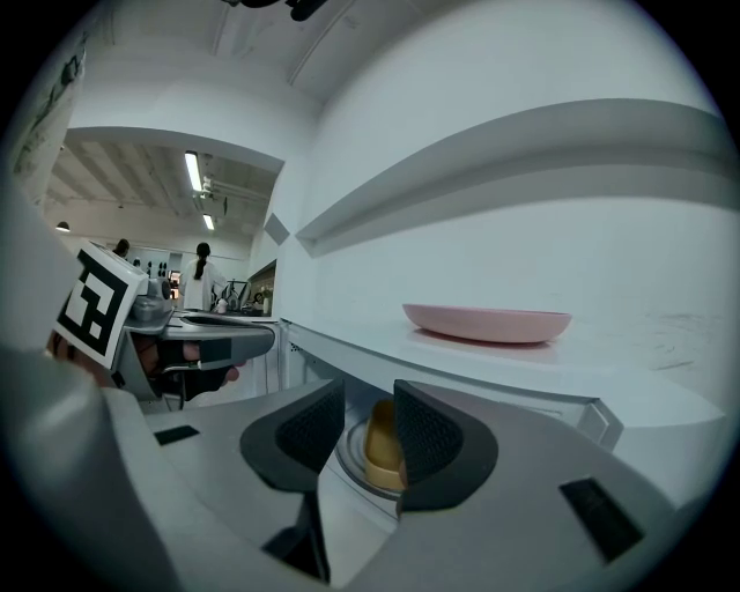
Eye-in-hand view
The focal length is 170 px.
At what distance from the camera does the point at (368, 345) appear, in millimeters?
149 mm
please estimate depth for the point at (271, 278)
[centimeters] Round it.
245 cm
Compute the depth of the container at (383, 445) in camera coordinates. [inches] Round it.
8 in
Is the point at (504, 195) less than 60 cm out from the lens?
yes
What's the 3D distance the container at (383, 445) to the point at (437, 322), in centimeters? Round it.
21 cm
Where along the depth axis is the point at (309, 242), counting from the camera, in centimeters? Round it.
126 cm
